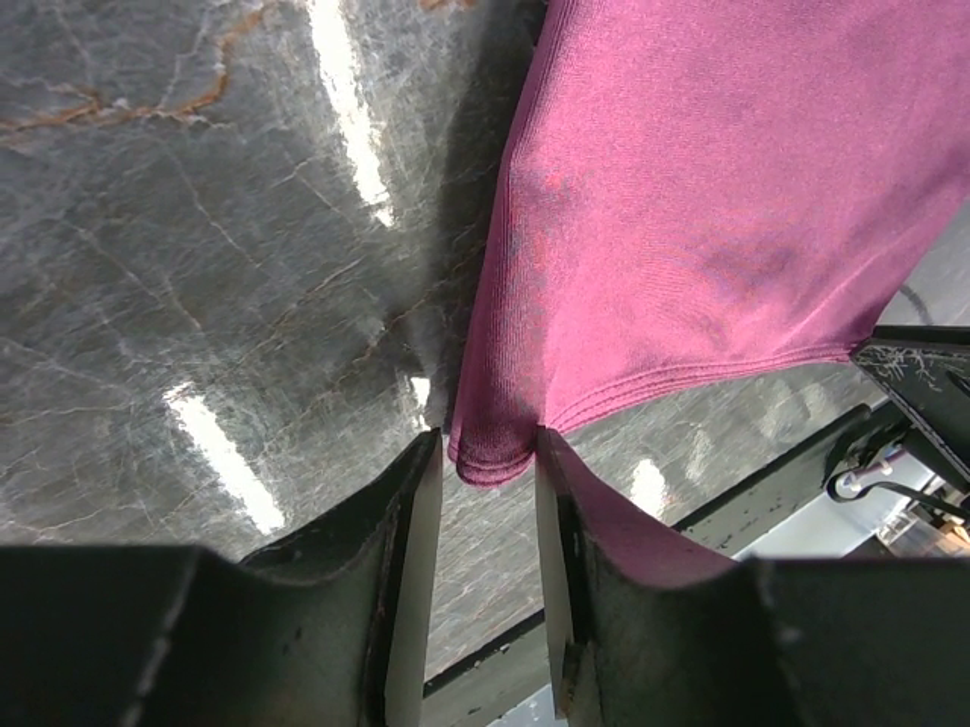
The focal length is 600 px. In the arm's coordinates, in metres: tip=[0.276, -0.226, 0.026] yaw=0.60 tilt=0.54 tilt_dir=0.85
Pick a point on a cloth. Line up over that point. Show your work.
Cloth: pixel (732, 174)
Where the gripper would land: (476, 426)
Error right in the image ~ 0.088 m
Error up in the image ~ 0.043 m
Image right, in the arm's axes = (cos(yaw), sin(yaw)) = (cos(0.60), sin(0.60)) = (0.825, 0.565)
Image up, in the arm's axes = (-sin(yaw), cos(yaw)) = (-0.565, 0.825)
Move = error right * image right + error up * image up = 0.088 * (0.825, 0.565) + 0.043 * (-0.565, 0.825) = (0.048, 0.085) m
Goal = tip + move = (0.276, -0.226) + (0.048, 0.085) = (0.324, -0.141) m
Distance to move = sqrt(0.048**2 + 0.085**2) = 0.098 m
Lined up to begin with (within 0.02 m)? 0.098 >= 0.02, so no
